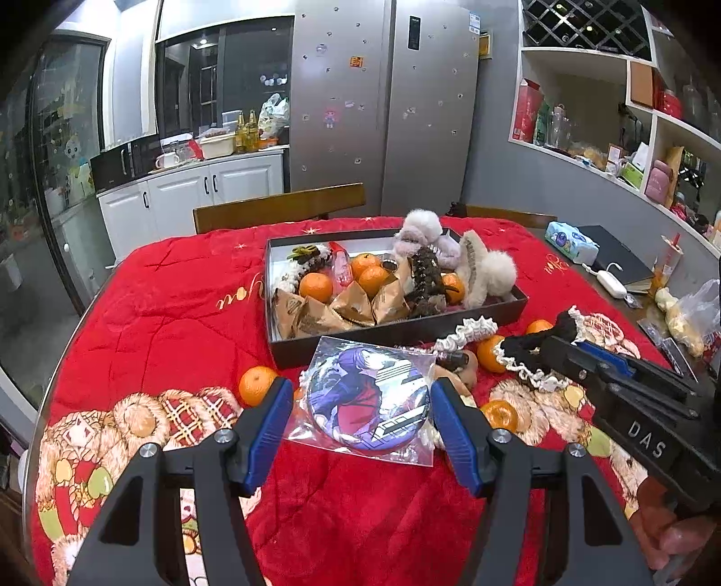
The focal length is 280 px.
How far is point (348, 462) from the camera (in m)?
0.193
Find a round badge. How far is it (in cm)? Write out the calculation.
Location: (365, 397)
Opposite edges: (308, 396), (428, 400)
Size in pixels = √((428 − 308)² + (400 − 396)²) = 120 px
Actual size ≈ 5.2 cm
Distance from the camera = focal length × actual size ÷ size in pixels = 280 × 5.2 ÷ 120 = 12.1 cm
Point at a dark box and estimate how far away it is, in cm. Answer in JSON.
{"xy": [406, 331], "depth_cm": 27.5}
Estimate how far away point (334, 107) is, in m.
0.955
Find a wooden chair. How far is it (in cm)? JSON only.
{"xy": [280, 208], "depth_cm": 72.2}
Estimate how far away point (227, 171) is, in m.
1.341
